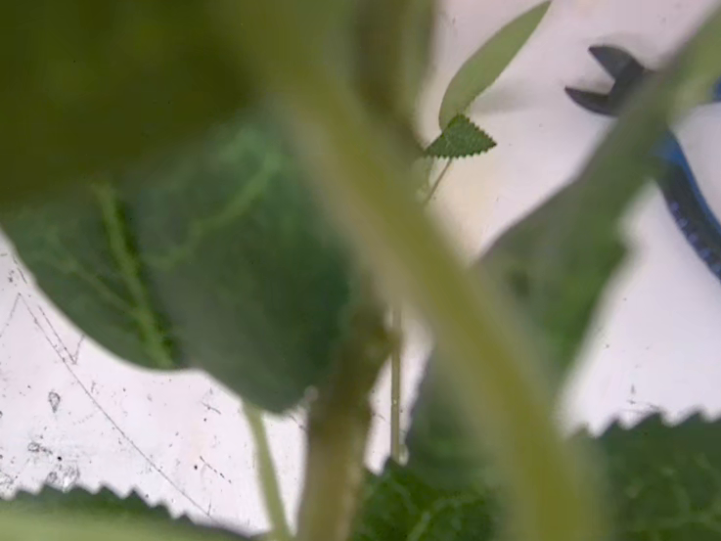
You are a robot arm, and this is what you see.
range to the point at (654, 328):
32 cm
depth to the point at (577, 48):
35 cm
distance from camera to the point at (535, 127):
34 cm
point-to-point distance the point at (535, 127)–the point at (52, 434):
30 cm
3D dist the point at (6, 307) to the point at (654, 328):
35 cm
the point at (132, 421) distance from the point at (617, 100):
29 cm
